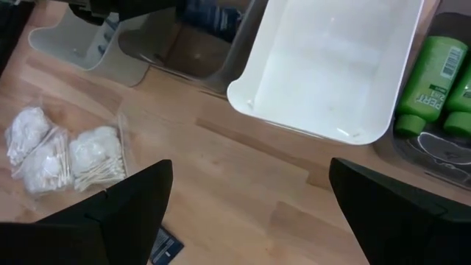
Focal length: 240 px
which way to nudge the arm for the white tray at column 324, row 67, left or right
Answer in a sentence.
Answer: Horizontally, the white tray is offset from the gripper to the right.
need to line the fingers up with the packets, which way, left or right? Answer in a sentence.
Answer: To line up with the packets, the gripper must shift left.
Is the separation between the green bottles and the tool tip below 9 cm? True or false?
Answer: False.
What is the projected distance from the fingertips to the white tray along the approach direction, in centimeters? Answer in a sentence.
Answer: In the pointing direction, the distance still to close between the jaws and the white tray is 20 cm.
